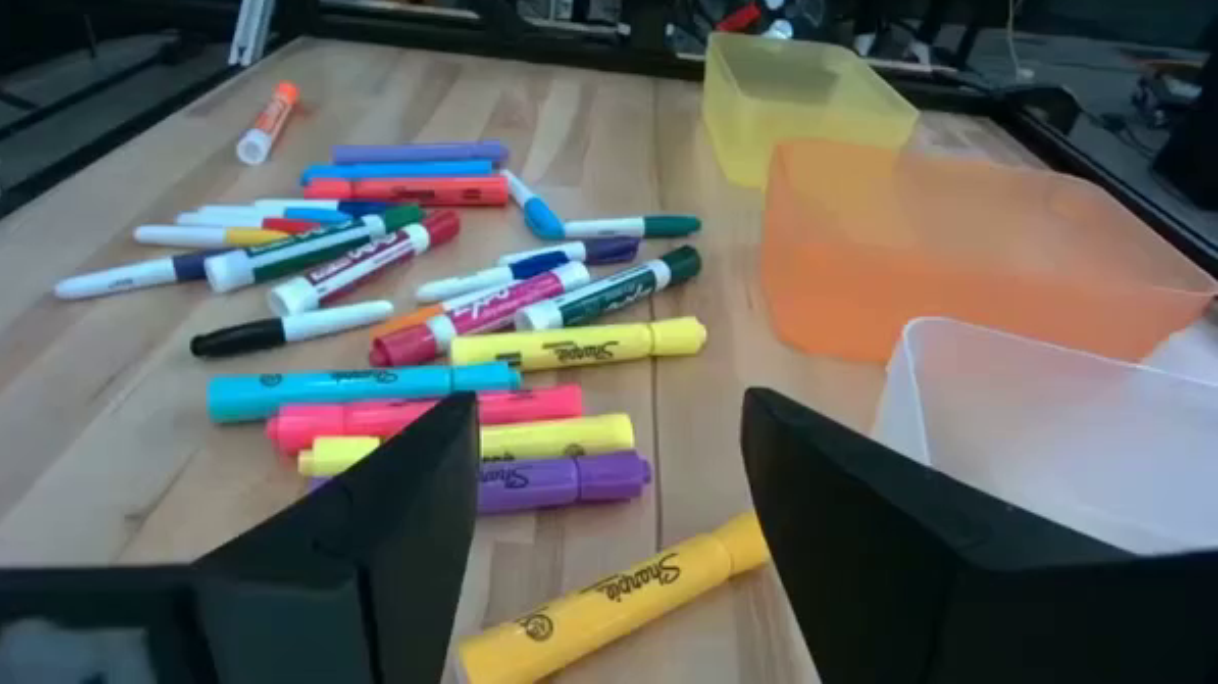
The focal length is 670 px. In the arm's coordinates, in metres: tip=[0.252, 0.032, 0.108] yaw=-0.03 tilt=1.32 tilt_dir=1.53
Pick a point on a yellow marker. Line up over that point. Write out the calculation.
Yellow marker: at (535, 644)
Going straight down, the gripper lands: below the picture
Offset right in the picture ≈ -0.013 m
Offset up in the picture ≈ 0.021 m
Picture right, in the arm's axes = (cos(yaw), sin(yaw)) = (cos(-0.03), sin(-0.03)) = (1.000, -0.030)
Picture up, in the arm's axes = (-sin(yaw), cos(yaw)) = (0.030, 1.000)
Move = offset right * picture right + offset up * picture up = -0.013 * (1.000, -0.030) + 0.021 * (0.030, 1.000) = (-0.012, 0.021) m
New position = tip + move = (0.252, 0.032) + (-0.012, 0.021) = (0.240, 0.053) m
Distance to move = sqrt((-0.012)^2 + 0.021^2) = 0.024 m
Lined up to begin with (within 0.02 m)? 0.024 >= 0.02, so no
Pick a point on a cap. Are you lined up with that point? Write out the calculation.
Cap: at (676, 333)
Going straight down, the gripper lands: below the picture
Offset right in the picture ≈ 0.050 m
Offset up in the picture ≈ 0.174 m
Picture right, in the arm's axes = (cos(yaw), sin(yaw)) = (cos(-0.03), sin(-0.03)) = (1.000, -0.030)
Picture up, in the arm's axes = (-sin(yaw), cos(yaw)) = (0.030, 1.000)
Move = offset right * picture right + offset up * picture up = 0.050 * (1.000, -0.030) + 0.174 * (0.030, 1.000) = (0.055, 0.172) m
New position = tip + move = (0.252, 0.032) + (0.055, 0.172) = (0.307, 0.204) m
Distance to move = sqrt(0.055^2 + 0.172^2) = 0.181 m
Lined up (within 0.02 m)? 0.181 >= 0.02, so no
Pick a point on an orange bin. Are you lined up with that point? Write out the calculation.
Orange bin: at (1006, 276)
Going straight down, the gripper lands: below the picture
Offset right in the picture ≈ 0.194 m
Offset up in the picture ≈ 0.173 m
Picture right, in the arm's axes = (cos(yaw), sin(yaw)) = (cos(-0.03), sin(-0.03)) = (1.000, -0.030)
Picture up, in the arm's axes = (-sin(yaw), cos(yaw)) = (0.030, 1.000)
Move = offset right * picture right + offset up * picture up = 0.194 * (1.000, -0.030) + 0.173 * (0.030, 1.000) = (0.199, 0.167) m
New position = tip + move = (0.252, 0.032) + (0.199, 0.167) = (0.451, 0.199) m
Distance to move = sqrt(0.199^2 + 0.167^2) = 0.260 m
Lined up (within 0.02 m)? 0.260 >= 0.02, so no
